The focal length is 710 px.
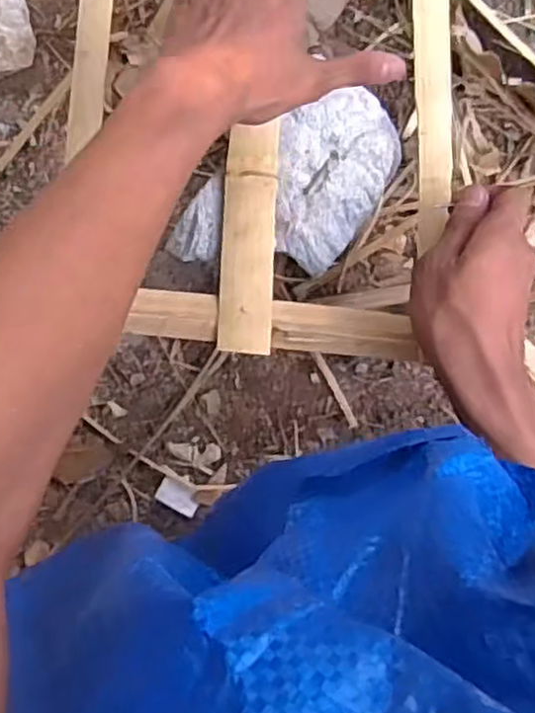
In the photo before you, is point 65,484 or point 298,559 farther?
point 65,484

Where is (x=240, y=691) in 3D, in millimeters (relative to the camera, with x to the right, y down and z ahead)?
(-7, 71, 169)

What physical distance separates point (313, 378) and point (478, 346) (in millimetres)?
169

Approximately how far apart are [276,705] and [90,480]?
1.354ft

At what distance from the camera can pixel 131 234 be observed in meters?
0.31

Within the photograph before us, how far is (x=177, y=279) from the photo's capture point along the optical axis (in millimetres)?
551

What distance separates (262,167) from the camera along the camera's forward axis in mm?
468

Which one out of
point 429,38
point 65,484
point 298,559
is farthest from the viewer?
point 65,484

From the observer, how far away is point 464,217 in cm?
43.8

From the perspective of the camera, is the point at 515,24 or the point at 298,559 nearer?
the point at 298,559

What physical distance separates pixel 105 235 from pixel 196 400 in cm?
26.9

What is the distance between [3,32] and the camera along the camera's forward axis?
0.49m

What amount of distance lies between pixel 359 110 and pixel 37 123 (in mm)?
254

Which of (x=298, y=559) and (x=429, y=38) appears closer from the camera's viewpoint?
(x=298, y=559)

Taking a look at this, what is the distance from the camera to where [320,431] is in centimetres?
55.3

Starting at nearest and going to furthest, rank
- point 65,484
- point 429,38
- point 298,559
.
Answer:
1. point 298,559
2. point 429,38
3. point 65,484

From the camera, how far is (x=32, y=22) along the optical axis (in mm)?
517

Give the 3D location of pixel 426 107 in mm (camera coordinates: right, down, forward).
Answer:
(109, -175, 474)

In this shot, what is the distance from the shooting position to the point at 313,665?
0.17 metres

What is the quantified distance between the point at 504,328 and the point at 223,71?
0.21m

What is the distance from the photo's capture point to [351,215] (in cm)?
48.7

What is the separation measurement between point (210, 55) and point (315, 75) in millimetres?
69

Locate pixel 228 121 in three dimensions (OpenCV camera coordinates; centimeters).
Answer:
(-2.1, -13.0, 37.1)
